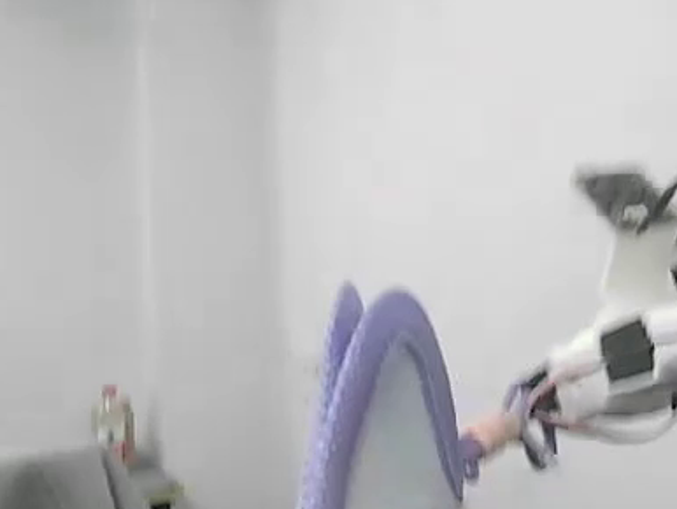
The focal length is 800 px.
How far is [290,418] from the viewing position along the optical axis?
2007 mm

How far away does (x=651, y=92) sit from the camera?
1.074 metres

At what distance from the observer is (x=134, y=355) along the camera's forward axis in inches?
76.99

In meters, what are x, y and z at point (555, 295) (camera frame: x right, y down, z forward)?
(0.331, 0.063, 1.213)

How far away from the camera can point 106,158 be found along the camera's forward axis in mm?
1990

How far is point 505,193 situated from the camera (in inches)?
51.79

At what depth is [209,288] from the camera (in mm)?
1981

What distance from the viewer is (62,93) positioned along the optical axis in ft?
6.461

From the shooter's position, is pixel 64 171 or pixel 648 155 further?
pixel 64 171

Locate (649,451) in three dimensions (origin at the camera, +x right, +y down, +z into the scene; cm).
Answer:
(41.9, 26.5, 105.9)

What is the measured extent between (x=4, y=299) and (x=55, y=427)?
320 mm

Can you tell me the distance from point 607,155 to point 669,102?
112mm

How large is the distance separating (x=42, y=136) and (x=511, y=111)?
46.07 inches

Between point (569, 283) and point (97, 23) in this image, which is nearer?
point (569, 283)

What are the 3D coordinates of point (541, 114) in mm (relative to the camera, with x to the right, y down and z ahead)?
(315, -216, 1247)

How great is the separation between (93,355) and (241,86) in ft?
2.515

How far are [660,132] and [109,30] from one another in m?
1.443

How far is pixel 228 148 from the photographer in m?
2.047

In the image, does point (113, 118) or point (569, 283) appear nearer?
point (569, 283)

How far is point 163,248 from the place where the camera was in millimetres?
1940

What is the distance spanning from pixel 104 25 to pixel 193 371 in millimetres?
884
